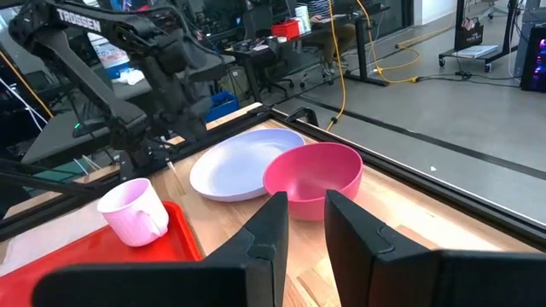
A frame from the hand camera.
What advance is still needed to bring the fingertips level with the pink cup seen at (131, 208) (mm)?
269
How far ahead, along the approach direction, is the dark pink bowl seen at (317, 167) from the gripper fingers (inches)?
13.4
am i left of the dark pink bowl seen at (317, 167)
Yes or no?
yes
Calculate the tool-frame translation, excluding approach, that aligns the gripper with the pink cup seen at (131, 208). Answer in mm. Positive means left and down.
236, 169
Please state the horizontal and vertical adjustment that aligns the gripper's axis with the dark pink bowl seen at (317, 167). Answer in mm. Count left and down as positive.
-56, 132
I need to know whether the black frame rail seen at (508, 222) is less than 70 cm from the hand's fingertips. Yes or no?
yes
